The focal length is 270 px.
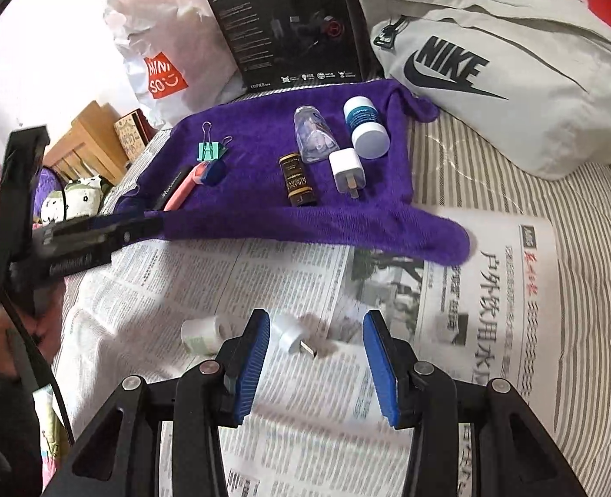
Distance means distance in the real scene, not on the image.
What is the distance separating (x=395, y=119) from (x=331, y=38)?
199 mm

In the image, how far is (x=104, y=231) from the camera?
6.24 inches

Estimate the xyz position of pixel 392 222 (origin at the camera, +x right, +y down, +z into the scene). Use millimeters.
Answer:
(59, -17, 174)

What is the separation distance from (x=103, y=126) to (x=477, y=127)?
104.6 cm

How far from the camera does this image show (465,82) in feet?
0.643

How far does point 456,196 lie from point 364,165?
9.3 centimetres

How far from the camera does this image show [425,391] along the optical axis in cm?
6.5

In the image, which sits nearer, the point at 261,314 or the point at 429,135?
the point at 261,314

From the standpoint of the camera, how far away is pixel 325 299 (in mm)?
196

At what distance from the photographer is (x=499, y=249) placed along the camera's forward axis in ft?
0.542

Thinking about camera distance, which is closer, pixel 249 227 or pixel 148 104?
pixel 249 227

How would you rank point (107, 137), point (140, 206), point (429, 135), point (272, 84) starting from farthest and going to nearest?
point (107, 137) → point (272, 84) → point (140, 206) → point (429, 135)

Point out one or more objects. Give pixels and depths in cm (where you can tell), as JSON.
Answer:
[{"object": "clear bottle", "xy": [312, 135]}, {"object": "white-blue jar", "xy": [365, 126], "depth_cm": 22.7}, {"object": "green binder clip", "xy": [208, 150], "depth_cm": 32.4}, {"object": "black headset box", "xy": [285, 28], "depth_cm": 29.8}, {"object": "brown-gold tube", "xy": [297, 179], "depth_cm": 24.8}, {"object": "small white USB adapter", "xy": [291, 335], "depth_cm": 17.4}]

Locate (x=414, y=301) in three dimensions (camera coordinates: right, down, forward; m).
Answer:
(0.076, 0.038, 0.174)

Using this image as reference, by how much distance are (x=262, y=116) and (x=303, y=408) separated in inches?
13.87

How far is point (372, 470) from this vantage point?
4.63 inches

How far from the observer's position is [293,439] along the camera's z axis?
0.138 m

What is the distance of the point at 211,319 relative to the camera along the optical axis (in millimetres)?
183
